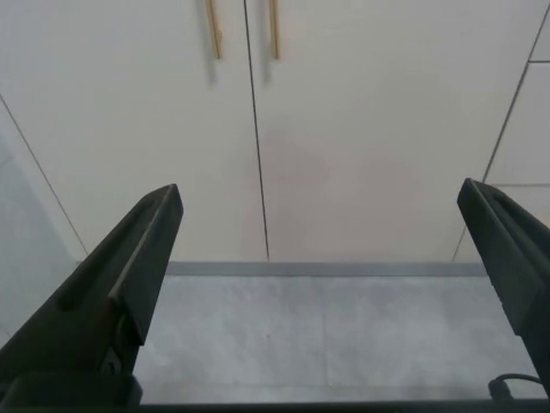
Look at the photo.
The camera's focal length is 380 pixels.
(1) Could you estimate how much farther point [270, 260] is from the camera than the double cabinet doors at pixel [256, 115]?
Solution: About 0.211m further away.
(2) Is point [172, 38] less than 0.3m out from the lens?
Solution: no
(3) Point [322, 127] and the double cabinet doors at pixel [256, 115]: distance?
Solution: About 0.104m.
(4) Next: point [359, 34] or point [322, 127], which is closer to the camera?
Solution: I'd say point [359, 34].
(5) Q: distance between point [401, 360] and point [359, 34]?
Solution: Somewhere around 0.590m.
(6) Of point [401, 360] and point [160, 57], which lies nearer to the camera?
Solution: Point [160, 57], by the look of it.
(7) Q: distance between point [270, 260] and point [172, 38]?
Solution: Just about 0.457m.
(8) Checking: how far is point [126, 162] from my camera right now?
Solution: Looks like 0.647m.
